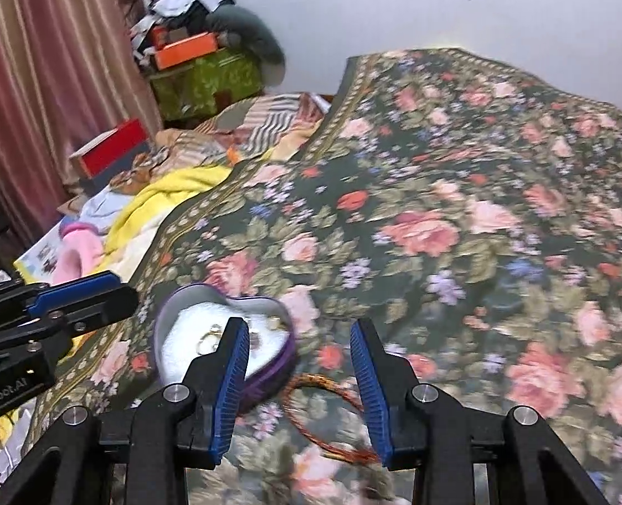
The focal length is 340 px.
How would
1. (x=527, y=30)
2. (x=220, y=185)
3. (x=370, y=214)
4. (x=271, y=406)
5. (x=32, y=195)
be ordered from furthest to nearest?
1. (x=32, y=195)
2. (x=527, y=30)
3. (x=220, y=185)
4. (x=370, y=214)
5. (x=271, y=406)

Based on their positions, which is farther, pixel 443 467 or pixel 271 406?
pixel 271 406

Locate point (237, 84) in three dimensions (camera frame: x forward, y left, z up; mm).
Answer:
(1545, 364, 846)

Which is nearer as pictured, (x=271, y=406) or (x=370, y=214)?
(x=271, y=406)

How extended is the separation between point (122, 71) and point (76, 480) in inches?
77.02

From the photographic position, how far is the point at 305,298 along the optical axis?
0.26m

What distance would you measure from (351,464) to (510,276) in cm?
17.8

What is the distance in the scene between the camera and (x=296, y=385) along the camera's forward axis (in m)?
0.22

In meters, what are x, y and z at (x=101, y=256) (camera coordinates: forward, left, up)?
(0.562, 0.395, -0.009)

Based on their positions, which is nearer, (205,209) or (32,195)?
(205,209)

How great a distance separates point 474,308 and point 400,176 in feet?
0.62

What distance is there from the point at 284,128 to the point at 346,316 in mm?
890

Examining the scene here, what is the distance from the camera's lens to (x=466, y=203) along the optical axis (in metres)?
0.30

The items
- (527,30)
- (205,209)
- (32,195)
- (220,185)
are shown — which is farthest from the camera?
(32,195)

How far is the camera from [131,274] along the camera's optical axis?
36.7 cm

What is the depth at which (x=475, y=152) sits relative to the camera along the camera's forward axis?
1.539 feet

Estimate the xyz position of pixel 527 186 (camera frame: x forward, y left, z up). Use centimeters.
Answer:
(36.5, -27.5, 8.1)

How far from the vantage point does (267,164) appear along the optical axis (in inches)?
17.19

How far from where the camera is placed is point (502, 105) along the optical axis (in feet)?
1.92

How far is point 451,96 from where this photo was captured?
2.033 ft

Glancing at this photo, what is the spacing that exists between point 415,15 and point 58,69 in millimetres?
1715

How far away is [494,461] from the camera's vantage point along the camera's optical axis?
0.216 ft

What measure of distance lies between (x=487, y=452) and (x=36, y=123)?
1.87 metres
